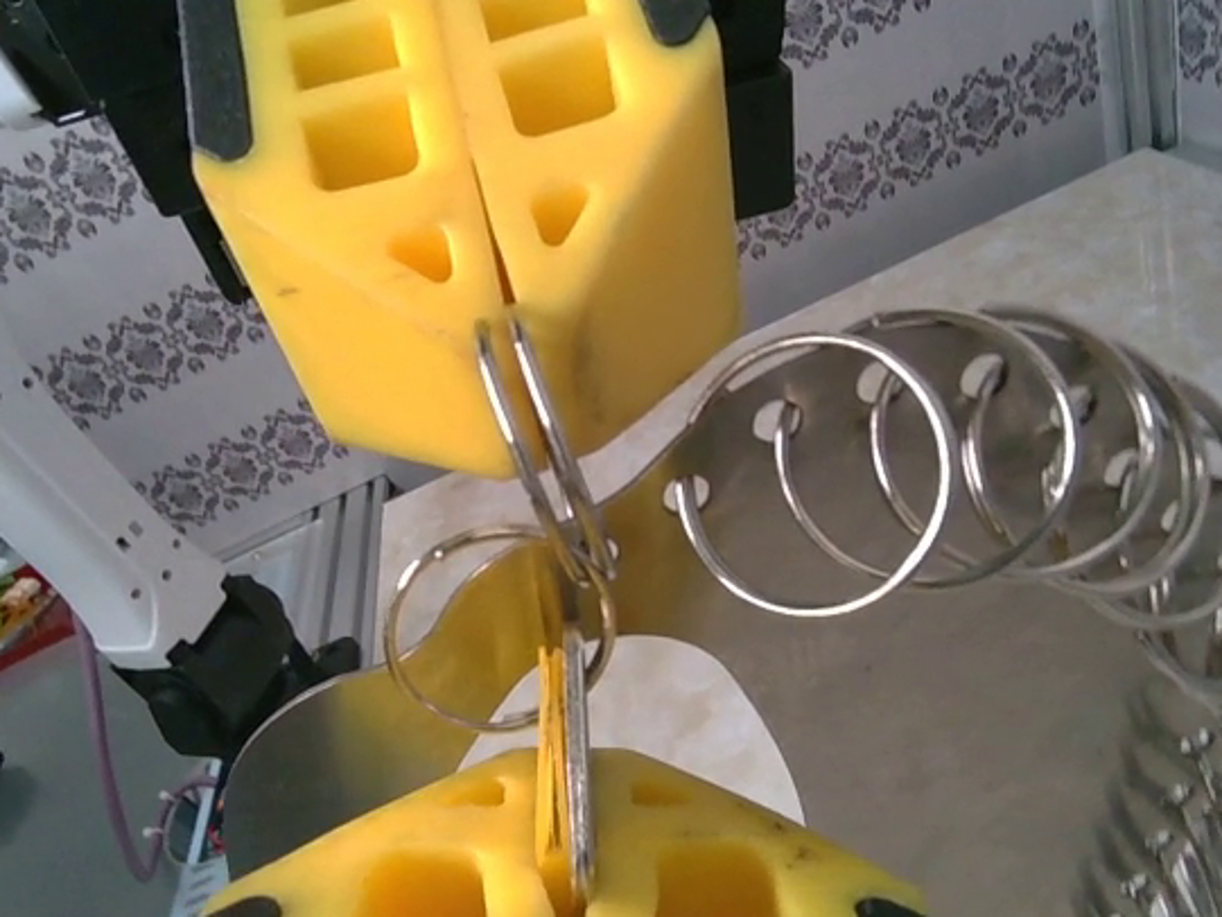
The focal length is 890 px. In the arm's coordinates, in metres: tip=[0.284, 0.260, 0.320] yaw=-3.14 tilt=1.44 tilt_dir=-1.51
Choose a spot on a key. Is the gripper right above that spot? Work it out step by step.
Key: pixel (574, 705)
Spot straight below the gripper: below the picture
Offset right in the picture: about 0.007 m
Offset up in the picture: about -0.001 m
Picture right, in the arm's axes = (cos(yaw), sin(yaw)) = (cos(-3.14), sin(-3.14)) = (-1.000, -0.002)
Picture up, in the arm's axes = (-sin(yaw), cos(yaw)) = (0.002, -1.000)
Move = offset right * picture right + offset up * picture up = 0.007 * (-1.000, -0.002) + (-0.001) * (0.002, -1.000) = (-0.007, 0.001) m
Goal = tip + move = (0.284, 0.260) + (-0.007, 0.001) = (0.277, 0.261) m
Length of the move = sqrt((-0.007)^2 + 0.001^2) = 0.007 m
Lined up (within 0.02 m)? 0.007 < 0.02, so yes
